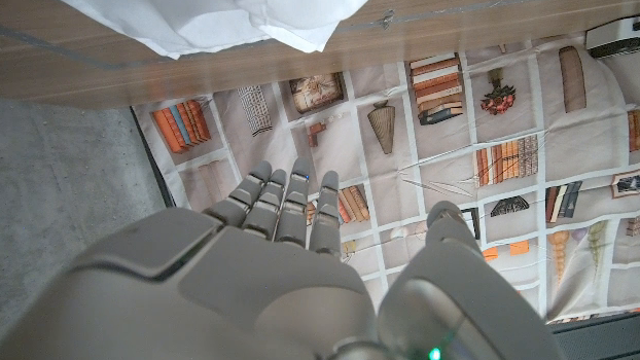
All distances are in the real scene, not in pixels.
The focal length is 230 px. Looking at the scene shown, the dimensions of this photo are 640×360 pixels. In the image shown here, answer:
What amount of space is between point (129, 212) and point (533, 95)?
114.1cm

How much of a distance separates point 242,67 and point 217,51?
9.5cm

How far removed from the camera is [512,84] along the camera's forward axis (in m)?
0.632

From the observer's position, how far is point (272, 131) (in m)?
0.642

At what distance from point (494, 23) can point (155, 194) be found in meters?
0.958

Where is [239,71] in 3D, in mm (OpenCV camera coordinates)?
(-163, -203, 471)

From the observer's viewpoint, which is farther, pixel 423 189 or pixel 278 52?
pixel 423 189

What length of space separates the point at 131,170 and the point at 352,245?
0.676 metres

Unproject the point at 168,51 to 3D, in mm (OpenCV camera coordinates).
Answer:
(-206, -160, 317)

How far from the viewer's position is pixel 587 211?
0.686 meters

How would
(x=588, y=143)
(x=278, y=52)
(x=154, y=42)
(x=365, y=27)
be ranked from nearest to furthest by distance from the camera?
(x=154, y=42), (x=365, y=27), (x=278, y=52), (x=588, y=143)

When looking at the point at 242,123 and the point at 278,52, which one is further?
the point at 242,123

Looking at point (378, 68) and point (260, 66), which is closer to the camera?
point (260, 66)

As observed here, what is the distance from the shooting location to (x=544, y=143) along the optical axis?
25.79 inches

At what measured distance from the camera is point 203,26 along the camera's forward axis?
0.704 ft

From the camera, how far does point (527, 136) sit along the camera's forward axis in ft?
2.141

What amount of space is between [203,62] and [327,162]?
37.1 centimetres

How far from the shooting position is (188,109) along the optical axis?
632 millimetres

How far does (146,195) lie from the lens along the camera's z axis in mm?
688

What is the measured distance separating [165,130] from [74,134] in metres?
0.175

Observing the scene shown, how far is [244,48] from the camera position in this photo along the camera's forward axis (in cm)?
36.4

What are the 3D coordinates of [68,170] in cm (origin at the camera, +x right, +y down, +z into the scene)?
(-53.3, -1.9, 48.9)

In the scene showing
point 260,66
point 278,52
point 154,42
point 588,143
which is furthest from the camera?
point 588,143
